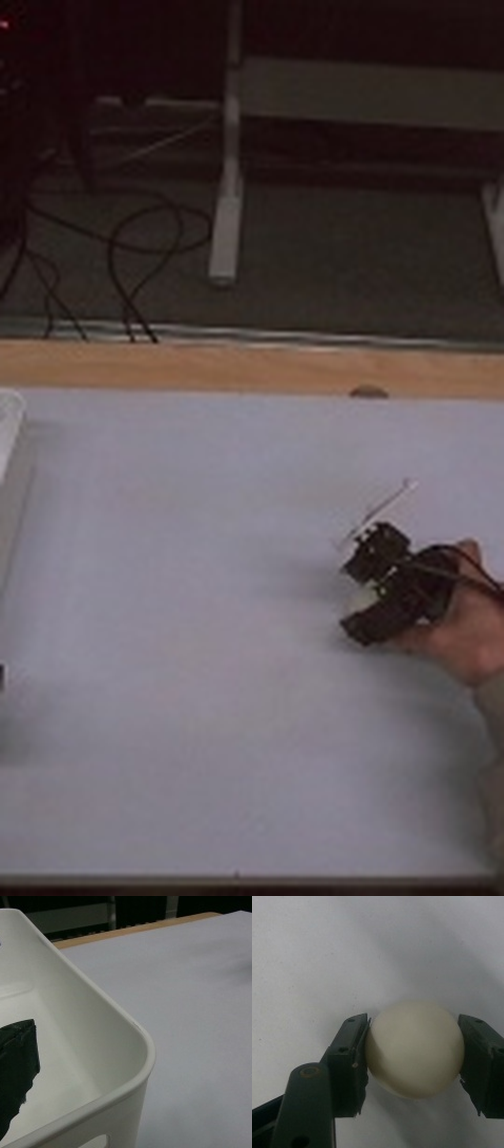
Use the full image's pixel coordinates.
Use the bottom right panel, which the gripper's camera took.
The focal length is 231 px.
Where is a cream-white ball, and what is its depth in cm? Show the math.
Position in the image: (414, 1050)
Edge pixels: (365, 1050), (464, 1050)
Span in pixels = 464 − 365 = 99 px
Actual span ≈ 3.6 cm
Distance from the camera = focal length × actual span / span in pixels = 231 × 3.6 / 99 = 8.4 cm
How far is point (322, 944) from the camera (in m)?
0.117
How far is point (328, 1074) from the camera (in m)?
0.067
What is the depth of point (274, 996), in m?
0.115
